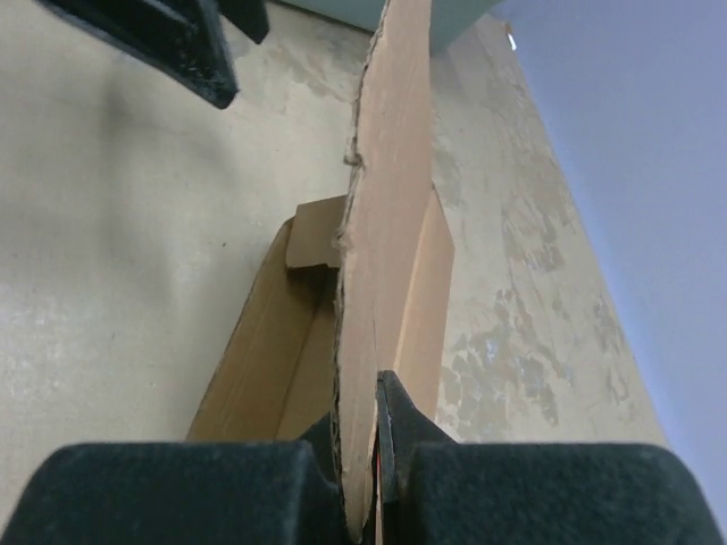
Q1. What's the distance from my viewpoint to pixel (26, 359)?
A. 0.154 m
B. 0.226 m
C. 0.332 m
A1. B

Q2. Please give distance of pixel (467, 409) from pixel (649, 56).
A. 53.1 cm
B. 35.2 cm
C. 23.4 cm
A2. A

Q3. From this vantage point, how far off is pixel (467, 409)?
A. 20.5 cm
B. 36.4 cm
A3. B

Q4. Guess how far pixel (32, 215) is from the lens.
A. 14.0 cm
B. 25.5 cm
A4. B

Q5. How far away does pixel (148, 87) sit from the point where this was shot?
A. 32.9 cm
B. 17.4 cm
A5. A

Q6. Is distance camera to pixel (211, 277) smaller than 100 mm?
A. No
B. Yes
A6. A

